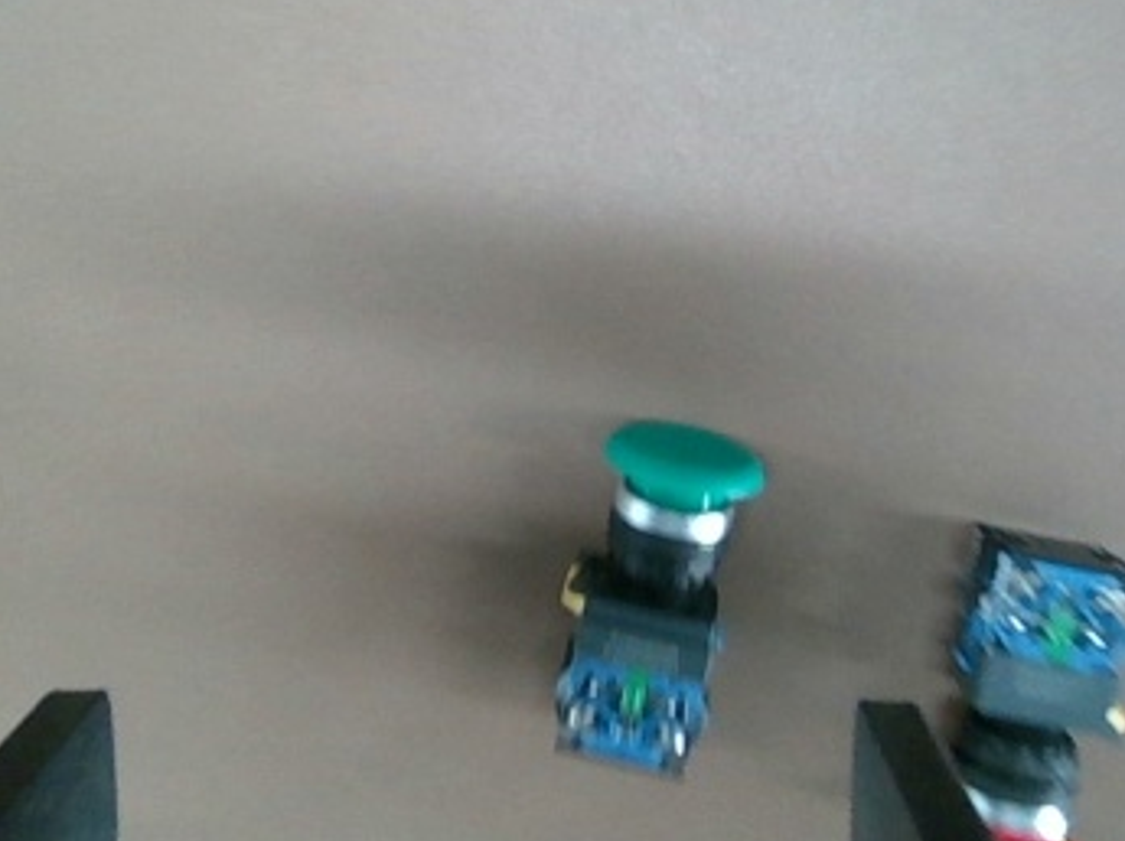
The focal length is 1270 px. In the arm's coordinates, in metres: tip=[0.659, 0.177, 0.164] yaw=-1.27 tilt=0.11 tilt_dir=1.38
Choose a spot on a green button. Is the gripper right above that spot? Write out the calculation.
Green button: pixel (676, 464)
Going straight down, the gripper lands at: (592, 464)
Error right in the image ≈ 0.022 m
Error up in the image ≈ 0.007 m
Image right, in the arm's axes = (cos(yaw), sin(yaw)) = (cos(-1.27), sin(-1.27)) = (0.296, -0.955)
Image up, in the arm's axes = (-sin(yaw), cos(yaw)) = (0.955, 0.296)
Move = error right × image right + error up × image up = 0.022 × (0.296, -0.955) + 0.007 × (0.955, 0.296) = (0.013, -0.019) m
Goal = tip + move = (0.659, 0.177) + (0.013, -0.019) = (0.672, 0.158) m
Distance to move = √(0.013² + (-0.019)²) = 0.023 m
Lined up (within 0.02 m)? 0.023 ≥ 0.02, so no
